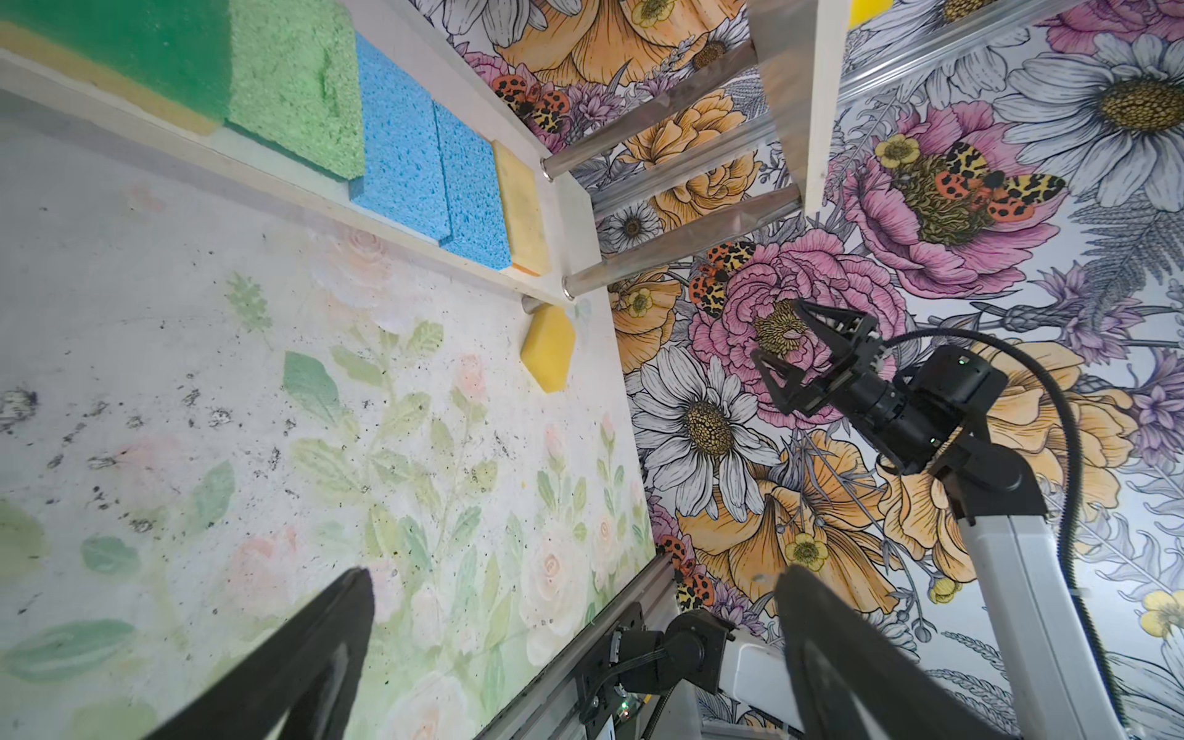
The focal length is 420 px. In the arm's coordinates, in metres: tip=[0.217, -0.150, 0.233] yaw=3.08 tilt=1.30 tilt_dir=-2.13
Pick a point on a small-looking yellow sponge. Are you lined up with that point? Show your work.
Small-looking yellow sponge: pixel (549, 345)
Where the gripper would land, going straight down: (143, 615)
Offset right in the picture ≈ 0.282 m
Offset up in the picture ≈ 0.283 m
Picture right, in the arm's axes = (cos(yaw), sin(yaw)) = (cos(3.08), sin(3.08)) = (-0.998, 0.062)
Picture up, in the arm's axes = (-sin(yaw), cos(yaw)) = (-0.062, -0.998)
Move = offset right × picture right + offset up × picture up = 0.282 × (-0.998, 0.062) + 0.283 × (-0.062, -0.998) = (-0.299, -0.265) m
Target = tip + move = (0.217, -0.150) + (-0.299, -0.265) = (-0.082, -0.415) m
Distance to move = √((-0.299)² + (-0.265)²) = 0.400 m
Lined up (within 0.02 m)? 0.400 ≥ 0.02, so no
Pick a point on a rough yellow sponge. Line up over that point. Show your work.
Rough yellow sponge: pixel (515, 176)
Where the gripper would land, going straight down: (143, 615)
Offset right in the picture ≈ 0.118 m
Offset up in the picture ≈ 0.365 m
Picture right, in the arm's axes = (cos(yaw), sin(yaw)) = (cos(3.08), sin(3.08)) = (-0.998, 0.062)
Picture up, in the arm's axes = (-sin(yaw), cos(yaw)) = (-0.062, -0.998)
Move = offset right × picture right + offset up × picture up = 0.118 × (-0.998, 0.062) + 0.365 × (-0.062, -0.998) = (-0.140, -0.357) m
Target = tip + move = (0.217, -0.150) + (-0.140, -0.357) = (0.077, -0.507) m
Distance to move = √((-0.140)² + (-0.357)²) = 0.383 m
Lined up to begin with (within 0.02 m)? 0.383 ≥ 0.02, so no
